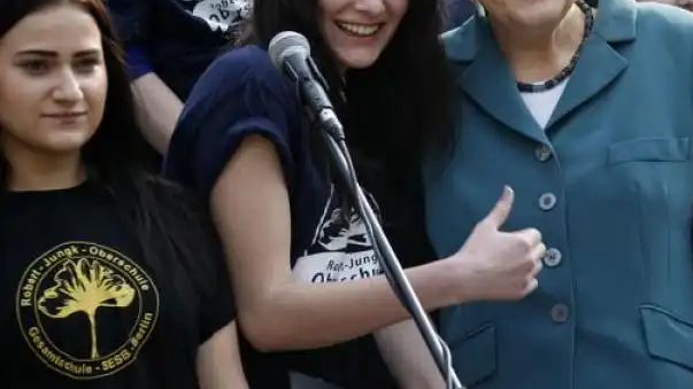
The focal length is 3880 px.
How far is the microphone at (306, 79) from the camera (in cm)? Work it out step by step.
Opposite edges: (273, 37), (344, 135)
Real size across the view ≈ 20.3 cm
Size in the image = √((344 - 273)² + (135 - 37)²) = 121 px
Depth = focal length · real size / size in the image = 3880 · 20.3 / 121 = 650.9 cm
